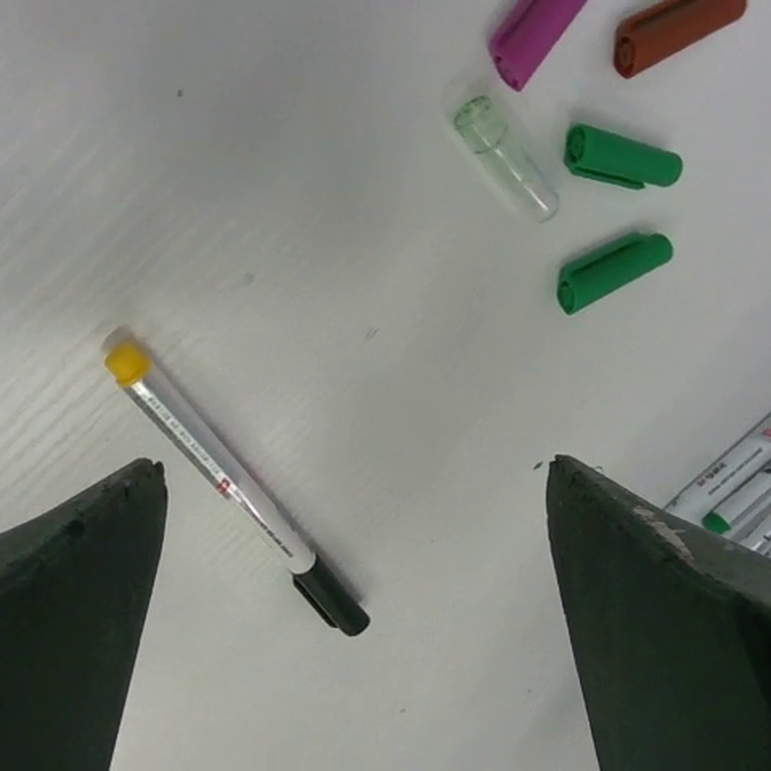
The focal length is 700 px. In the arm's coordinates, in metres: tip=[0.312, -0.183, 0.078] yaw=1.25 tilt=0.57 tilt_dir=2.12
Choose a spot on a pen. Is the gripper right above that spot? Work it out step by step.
Pen: at (140, 378)
Spot straight below the gripper: (267, 358)
Offset right in the picture ≈ -0.036 m
Offset up in the picture ≈ 0.003 m
Picture right, in the arm's axes = (cos(yaw), sin(yaw)) = (cos(1.25), sin(1.25)) = (0.315, 0.949)
Picture up, in the arm's axes = (-sin(yaw), cos(yaw)) = (-0.949, 0.315)
Move = offset right * picture right + offset up * picture up = -0.036 * (0.315, 0.949) + 0.003 * (-0.949, 0.315) = (-0.014, -0.033) m
New position = tip + move = (0.312, -0.183) + (-0.014, -0.033) = (0.298, -0.216) m
Length of the move = sqrt((-0.014)^2 + (-0.033)^2) = 0.036 m
Lined up (within 0.02 m)? 0.036 >= 0.02, so no
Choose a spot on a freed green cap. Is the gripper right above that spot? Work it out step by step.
Freed green cap: at (638, 252)
Spot straight below the gripper: (267, 358)
Offset right in the picture ≈ 0.126 m
Offset up in the picture ≈ 0.021 m
Picture right, in the arm's axes = (cos(yaw), sin(yaw)) = (cos(1.25), sin(1.25)) = (0.315, 0.949)
Picture up, in the arm's axes = (-sin(yaw), cos(yaw)) = (-0.949, 0.315)
Move = offset right * picture right + offset up * picture up = 0.126 * (0.315, 0.949) + 0.021 * (-0.949, 0.315) = (0.020, 0.126) m
New position = tip + move = (0.312, -0.183) + (0.020, 0.126) = (0.332, -0.057) m
Length of the move = sqrt(0.020^2 + 0.126^2) = 0.128 m
Lined up (within 0.02 m)? 0.128 >= 0.02, so no
